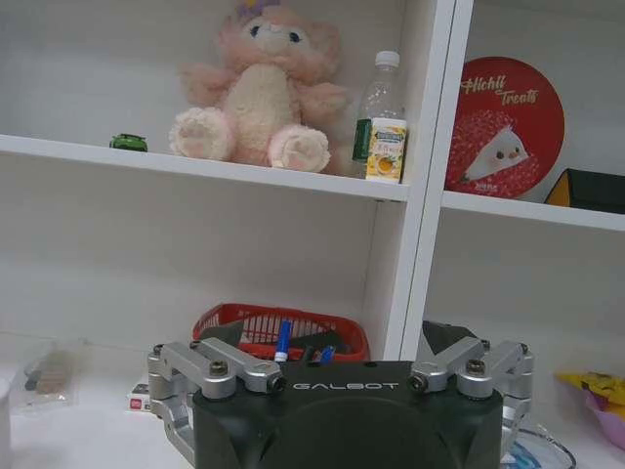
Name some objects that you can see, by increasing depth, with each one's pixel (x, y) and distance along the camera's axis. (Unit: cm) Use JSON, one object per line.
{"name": "green toy car", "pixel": [127, 142], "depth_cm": 47.8}
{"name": "blue marker", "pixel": [281, 353], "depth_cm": 49.0}
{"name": "clear plastic bottle", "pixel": [382, 97], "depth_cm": 51.7}
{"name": "pink plush toy", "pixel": [262, 108], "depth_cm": 52.9}
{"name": "clear plastic bag", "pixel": [47, 379], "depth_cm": 54.8}
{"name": "black and yellow box", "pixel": [575, 189], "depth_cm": 56.7}
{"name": "yellow snack bag", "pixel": [610, 387], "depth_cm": 61.0}
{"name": "red plastic basket", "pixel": [262, 324], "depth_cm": 69.2}

